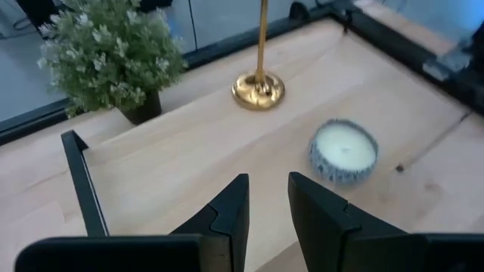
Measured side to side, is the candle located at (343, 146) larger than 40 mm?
Yes.
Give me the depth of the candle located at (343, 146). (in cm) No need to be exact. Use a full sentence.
The candle located at (343, 146) lies at roughly 23 cm from the camera.
